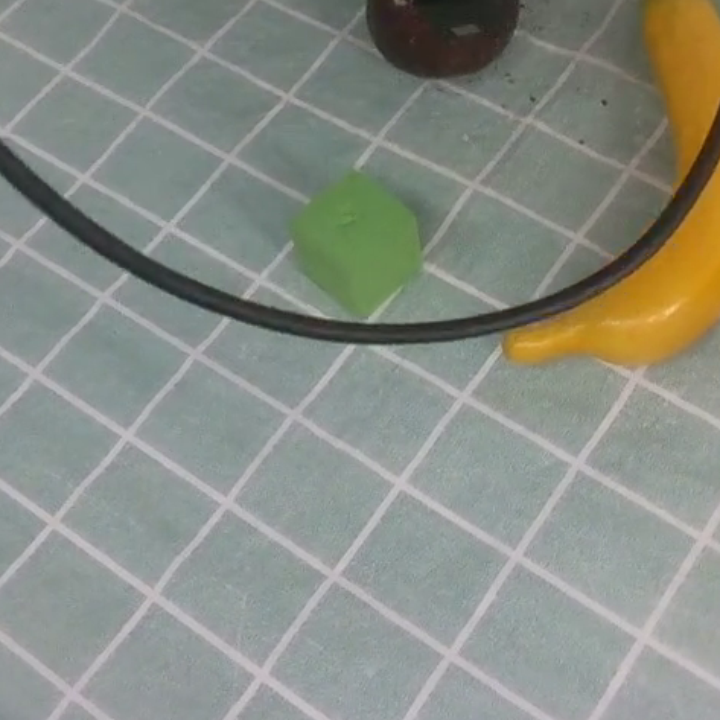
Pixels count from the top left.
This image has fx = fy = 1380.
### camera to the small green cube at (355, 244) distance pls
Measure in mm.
506

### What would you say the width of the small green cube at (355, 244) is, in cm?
4.8

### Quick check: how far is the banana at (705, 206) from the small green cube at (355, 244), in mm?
127

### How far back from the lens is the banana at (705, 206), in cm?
49.8

